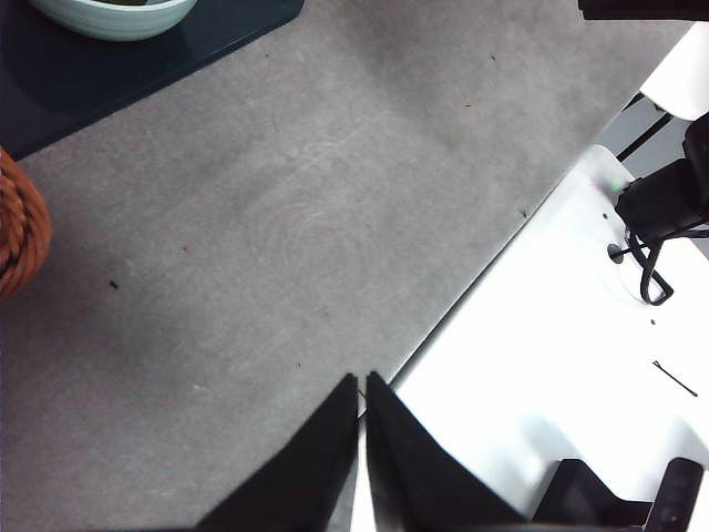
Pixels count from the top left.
Behind the surface at x=108, y=390, at a greater camera distance, sits the surface at x=494, y=71, by 21.8 cm.
Behind the surface at x=421, y=384, at a greater camera distance, sits the white floor seen at x=554, y=334, by 6.5 cm.
Behind the surface at x=1, y=153, at a greater camera distance, sits the surface at x=276, y=334, by 8.7 cm.
The distance from the surface at x=121, y=495 to the white floor seen at x=554, y=334 is 31.8 cm.
From where the picture was taken, the surface at x=594, y=304 is about 43.3 cm away.
Looking through the camera, the surface at x=121, y=495 is about 24.7 cm away.
The real-world distance between the surface at x=276, y=334 and the surface at x=594, y=304 is approximately 28.1 cm.
